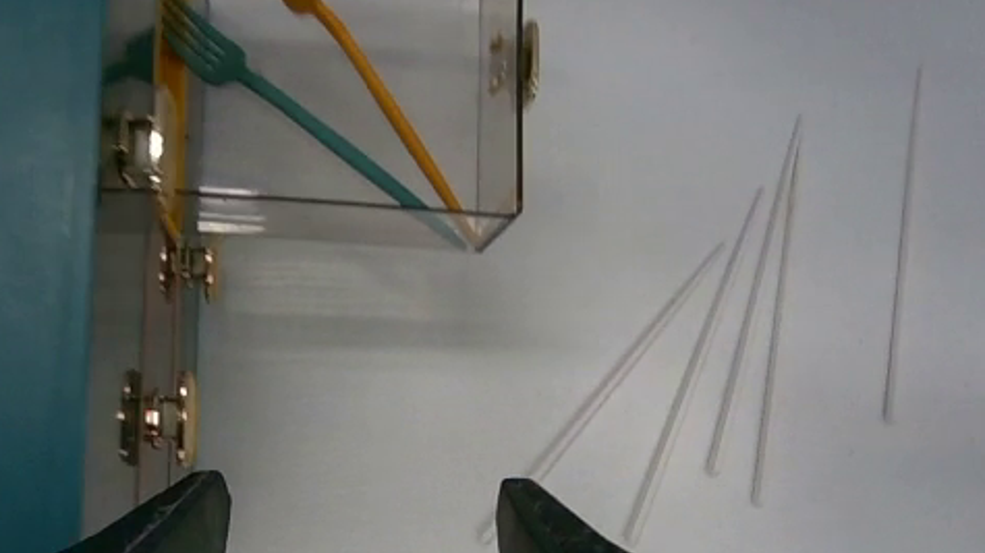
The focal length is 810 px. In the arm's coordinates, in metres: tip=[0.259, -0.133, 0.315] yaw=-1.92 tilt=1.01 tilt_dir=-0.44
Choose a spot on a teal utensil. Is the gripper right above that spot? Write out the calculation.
Teal utensil: pixel (208, 54)
Spot straight below the gripper: (308, 496)
Offset right in the picture ~ -0.053 m
Offset up in the picture ~ 0.203 m
Picture right, in the arm's axes = (cos(yaw), sin(yaw)) = (cos(-1.92), sin(-1.92)) = (-0.342, -0.940)
Picture up, in the arm's axes = (-sin(yaw), cos(yaw)) = (0.940, -0.342)
Move = offset right * picture right + offset up * picture up = -0.053 * (-0.342, -0.940) + 0.203 * (0.940, -0.342) = (0.209, -0.020) m
Target = tip + move = (0.259, -0.133) + (0.209, -0.020) = (0.468, -0.153) m
Distance to move = sqrt(0.209**2 + (-0.020)**2) = 0.210 m
Lined up (within 0.02 m)? 0.210 >= 0.02, so no
